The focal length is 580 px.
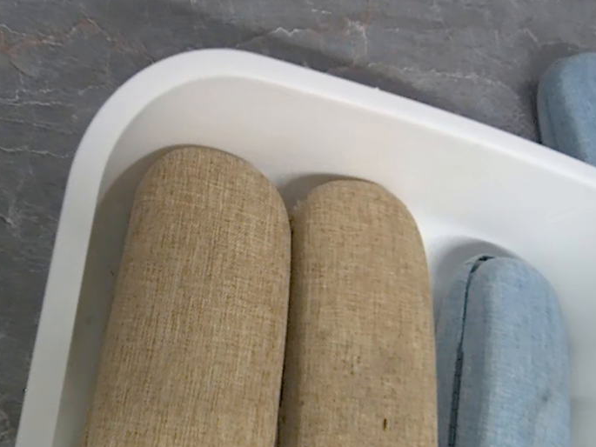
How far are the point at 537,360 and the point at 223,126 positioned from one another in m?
0.158

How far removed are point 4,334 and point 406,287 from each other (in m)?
0.145

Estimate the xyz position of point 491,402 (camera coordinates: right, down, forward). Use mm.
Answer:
(72, 64, 237)

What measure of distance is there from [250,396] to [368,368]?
0.044 m

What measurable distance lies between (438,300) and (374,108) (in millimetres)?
104

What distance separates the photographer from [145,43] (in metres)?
0.240

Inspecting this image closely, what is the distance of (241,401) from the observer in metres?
0.184

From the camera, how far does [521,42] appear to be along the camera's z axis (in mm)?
358

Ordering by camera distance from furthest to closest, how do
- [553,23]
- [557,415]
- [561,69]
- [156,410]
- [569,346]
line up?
[553,23] → [561,69] → [569,346] → [557,415] → [156,410]

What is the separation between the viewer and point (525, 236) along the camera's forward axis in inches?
10.37

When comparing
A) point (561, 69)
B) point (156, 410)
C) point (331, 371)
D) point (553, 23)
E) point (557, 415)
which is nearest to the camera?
point (156, 410)

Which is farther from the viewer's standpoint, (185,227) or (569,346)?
(569,346)

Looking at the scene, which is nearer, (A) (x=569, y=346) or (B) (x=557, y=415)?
(B) (x=557, y=415)

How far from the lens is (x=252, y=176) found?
21.2 cm

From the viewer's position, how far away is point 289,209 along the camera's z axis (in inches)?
9.09

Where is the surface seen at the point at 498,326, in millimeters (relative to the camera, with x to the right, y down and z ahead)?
(78, 39, 249)

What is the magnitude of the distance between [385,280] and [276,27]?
0.416 ft

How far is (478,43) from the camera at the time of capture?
34.1 centimetres

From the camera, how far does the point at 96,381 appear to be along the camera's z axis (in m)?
0.181

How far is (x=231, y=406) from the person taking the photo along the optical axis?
0.598 feet

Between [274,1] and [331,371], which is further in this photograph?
[274,1]

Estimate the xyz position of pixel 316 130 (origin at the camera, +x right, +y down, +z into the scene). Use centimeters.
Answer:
(0.4, -2.9, 20.1)
